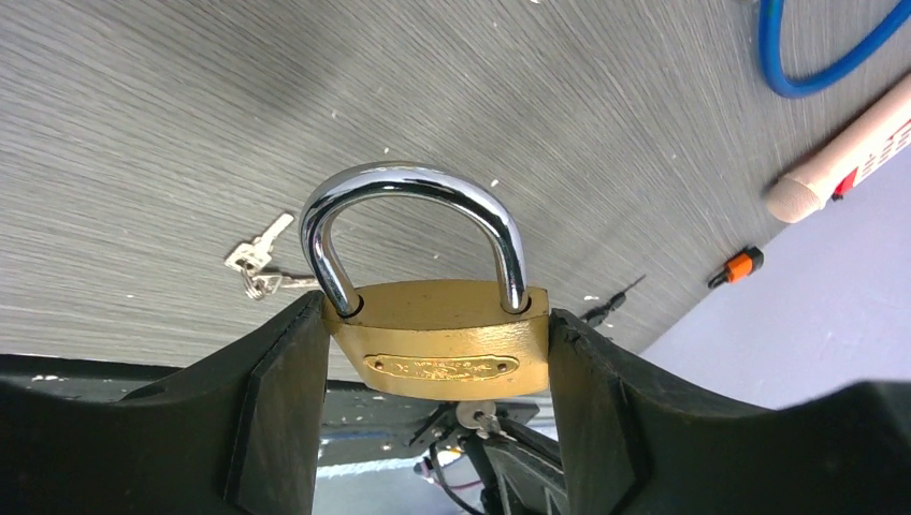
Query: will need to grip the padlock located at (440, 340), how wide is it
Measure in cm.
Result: 5.8
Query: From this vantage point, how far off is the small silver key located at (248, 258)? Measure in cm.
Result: 23.5
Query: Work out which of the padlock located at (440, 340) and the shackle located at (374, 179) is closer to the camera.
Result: shackle
